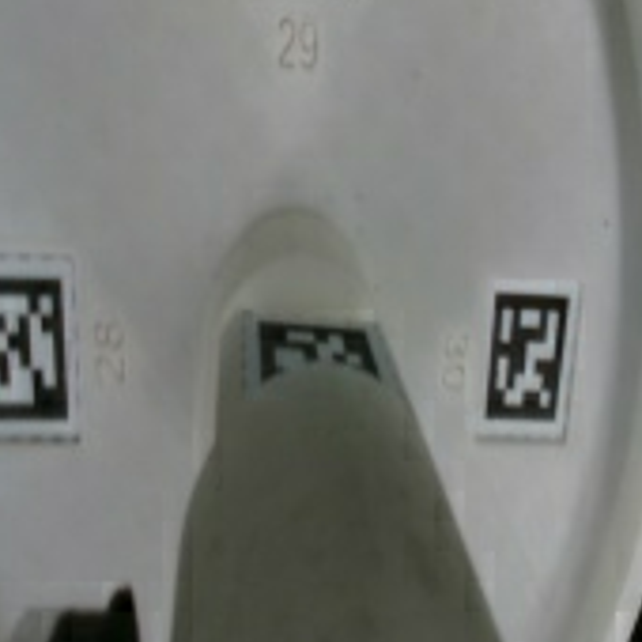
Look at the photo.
How far away does the post at [319, 541] sit from the point where this was shot in millimetres? Answer in JSON.
Answer:
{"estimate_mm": 60}
depth from camera for the spot at pixel [262, 32]
Measure in millimetres. Answer in JSON.
Answer:
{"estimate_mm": 134}
